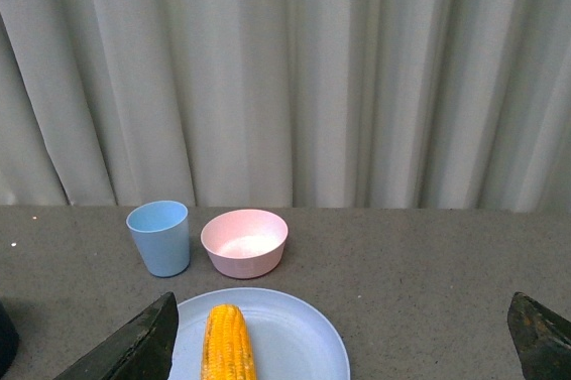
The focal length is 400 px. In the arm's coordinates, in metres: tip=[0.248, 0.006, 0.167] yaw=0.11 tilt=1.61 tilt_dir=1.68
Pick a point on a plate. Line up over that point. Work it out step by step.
Plate: at (302, 370)
Spot straight below the gripper: below the image
Error right in the image: about -0.014 m
Error up in the image: about 0.206 m
Image right, in the arm's axes = (cos(yaw), sin(yaw)) = (cos(0.11), sin(0.11)) = (0.994, 0.110)
Image up, in the arm's axes = (-sin(yaw), cos(yaw)) = (-0.110, 0.994)
Move = error right * image right + error up * image up = -0.014 * (0.994, 0.110) + 0.206 * (-0.110, 0.994) = (-0.037, 0.203) m
New position = tip + move = (0.248, 0.006) + (-0.037, 0.203) = (0.211, 0.209) m
Distance to move = sqrt((-0.037)^2 + 0.203^2) = 0.206 m
Lined up before the move (within 0.02 m)? 0.206 >= 0.02, so no
